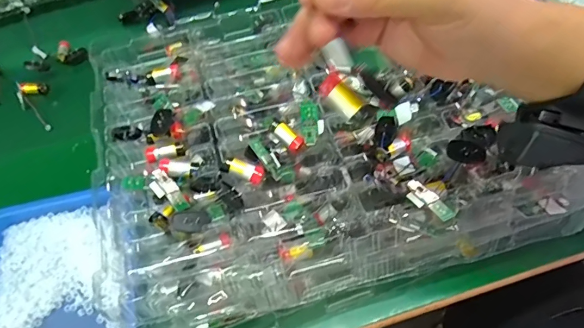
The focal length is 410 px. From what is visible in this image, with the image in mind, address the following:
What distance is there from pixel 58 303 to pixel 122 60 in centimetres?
27.8

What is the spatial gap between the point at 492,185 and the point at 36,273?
478 mm

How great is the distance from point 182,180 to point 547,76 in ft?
0.984

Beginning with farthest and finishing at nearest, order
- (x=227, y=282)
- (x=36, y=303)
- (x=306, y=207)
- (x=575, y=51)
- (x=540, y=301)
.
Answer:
(x=540, y=301), (x=36, y=303), (x=306, y=207), (x=227, y=282), (x=575, y=51)

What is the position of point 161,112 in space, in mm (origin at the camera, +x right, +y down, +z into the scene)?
(-128, -50, 403)

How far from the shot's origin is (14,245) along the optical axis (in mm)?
468

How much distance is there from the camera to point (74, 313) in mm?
431

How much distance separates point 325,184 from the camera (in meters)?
0.387

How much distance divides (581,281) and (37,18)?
0.962 meters

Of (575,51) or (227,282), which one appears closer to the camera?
(575,51)

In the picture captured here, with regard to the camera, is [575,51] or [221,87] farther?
[221,87]

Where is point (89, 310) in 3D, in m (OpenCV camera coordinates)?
(-0.211, 0.153, 0.431)

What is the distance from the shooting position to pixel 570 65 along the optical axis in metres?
0.236

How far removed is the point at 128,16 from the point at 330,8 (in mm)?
598

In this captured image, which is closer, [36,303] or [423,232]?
[423,232]

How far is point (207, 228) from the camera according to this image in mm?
356

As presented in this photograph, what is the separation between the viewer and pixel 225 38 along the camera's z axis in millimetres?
495

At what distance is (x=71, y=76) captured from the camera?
62.5 cm

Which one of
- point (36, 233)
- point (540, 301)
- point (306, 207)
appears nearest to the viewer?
point (306, 207)

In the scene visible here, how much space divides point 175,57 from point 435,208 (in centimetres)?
32.3

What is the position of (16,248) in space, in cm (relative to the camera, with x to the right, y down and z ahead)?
(-31.1, 9.6, 46.6)

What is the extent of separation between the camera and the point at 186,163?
1.257 ft

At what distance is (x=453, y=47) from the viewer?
0.707 ft
